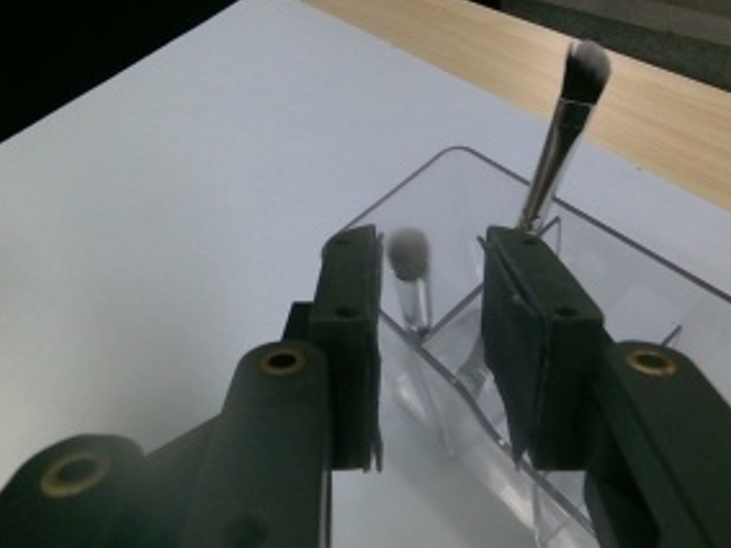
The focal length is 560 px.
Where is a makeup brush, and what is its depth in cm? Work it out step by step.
Location: (585, 78)
Opposite edges: (541, 224), (594, 44)
Apparent size = sqrt((594 - 541)**2 + (224 - 44)**2) = 188 px
True size ~ 5.0 cm
Depth = focal length * true size / apparent size = 560 * 5.0 / 188 = 14.9 cm
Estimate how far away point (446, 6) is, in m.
0.469
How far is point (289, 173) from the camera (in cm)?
34.5
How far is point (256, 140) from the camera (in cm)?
37.4
